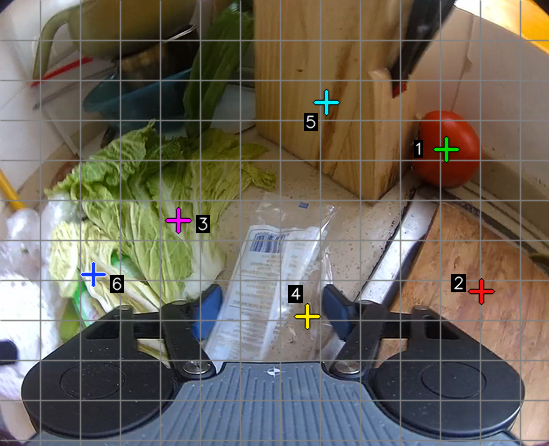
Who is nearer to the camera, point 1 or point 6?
point 6
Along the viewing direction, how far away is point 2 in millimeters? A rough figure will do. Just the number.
125
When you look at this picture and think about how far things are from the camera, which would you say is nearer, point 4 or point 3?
point 4
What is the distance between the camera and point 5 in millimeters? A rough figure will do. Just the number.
169
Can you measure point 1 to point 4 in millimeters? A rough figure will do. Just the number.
166
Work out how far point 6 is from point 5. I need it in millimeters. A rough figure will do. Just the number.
202
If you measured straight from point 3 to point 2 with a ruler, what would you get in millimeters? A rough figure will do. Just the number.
243
